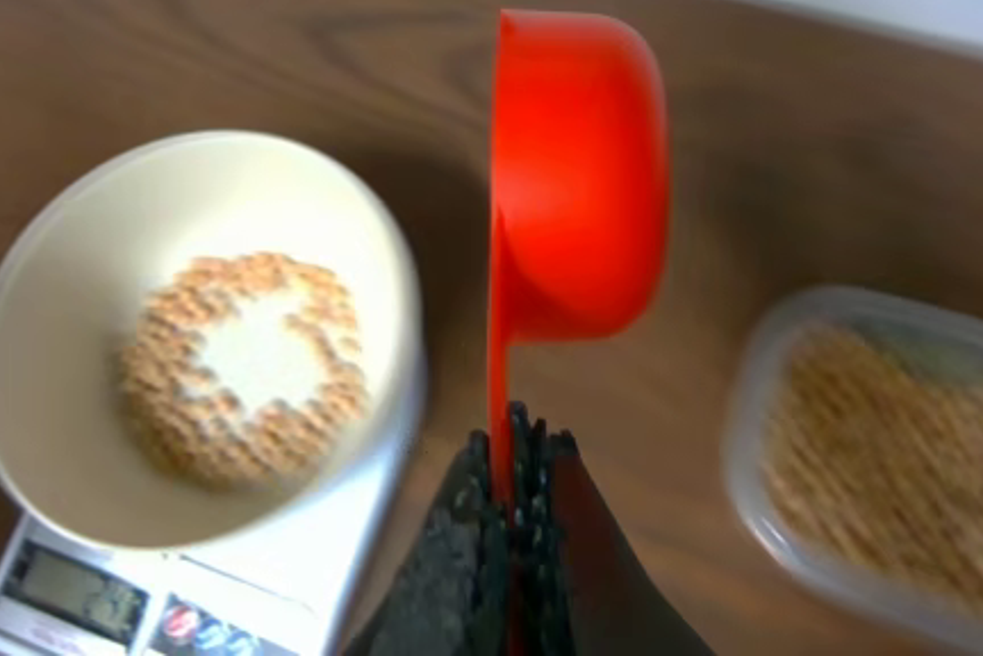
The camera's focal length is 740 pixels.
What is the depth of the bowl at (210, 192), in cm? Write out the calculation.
Physical size ≈ 16.2 cm
Opposite edges: (102, 165), (276, 513)
Size in pixels = sqrt((276 - 102)^2 + (513 - 165)^2) = 389 px
Distance = focal length * physical size / size in pixels = 740 * 16.2 / 389 = 30.8 cm
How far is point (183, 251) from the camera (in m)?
0.35
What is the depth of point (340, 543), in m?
0.32
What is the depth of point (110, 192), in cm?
31.4
